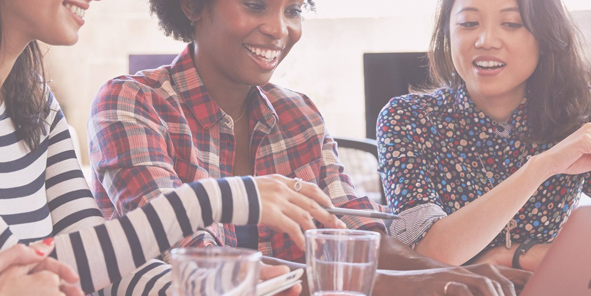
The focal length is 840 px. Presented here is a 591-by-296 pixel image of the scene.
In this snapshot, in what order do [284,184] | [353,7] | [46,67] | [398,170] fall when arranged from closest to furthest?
1. [284,184]
2. [46,67]
3. [398,170]
4. [353,7]

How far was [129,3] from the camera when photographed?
436cm

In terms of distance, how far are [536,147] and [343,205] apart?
47 cm

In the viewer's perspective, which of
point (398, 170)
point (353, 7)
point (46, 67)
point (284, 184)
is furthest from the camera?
point (353, 7)

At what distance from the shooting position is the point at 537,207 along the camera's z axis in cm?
174

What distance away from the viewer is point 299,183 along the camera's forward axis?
3.12 ft

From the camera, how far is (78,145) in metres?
4.13

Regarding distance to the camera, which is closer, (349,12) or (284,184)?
(284,184)

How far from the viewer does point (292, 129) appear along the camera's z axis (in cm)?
162

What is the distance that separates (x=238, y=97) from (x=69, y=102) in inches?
122

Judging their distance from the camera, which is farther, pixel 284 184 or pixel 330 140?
pixel 330 140

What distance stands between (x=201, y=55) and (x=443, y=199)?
1.88 ft

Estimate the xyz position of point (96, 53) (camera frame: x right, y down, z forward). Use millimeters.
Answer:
(-1073, -511, 4459)

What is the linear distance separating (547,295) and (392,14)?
3155 mm

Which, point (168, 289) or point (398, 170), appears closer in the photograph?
point (168, 289)

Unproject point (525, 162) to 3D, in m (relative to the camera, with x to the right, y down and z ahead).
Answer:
(0.47, 0.03, 1.77)

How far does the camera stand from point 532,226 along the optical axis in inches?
68.7

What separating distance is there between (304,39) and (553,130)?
2.45 meters

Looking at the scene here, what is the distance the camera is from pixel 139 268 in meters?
1.05

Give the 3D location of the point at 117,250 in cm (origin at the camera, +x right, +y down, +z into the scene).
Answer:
(-21, 12, 98)

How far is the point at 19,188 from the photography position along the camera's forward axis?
117cm

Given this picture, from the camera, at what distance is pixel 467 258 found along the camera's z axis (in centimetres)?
158

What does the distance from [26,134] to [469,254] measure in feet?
2.70
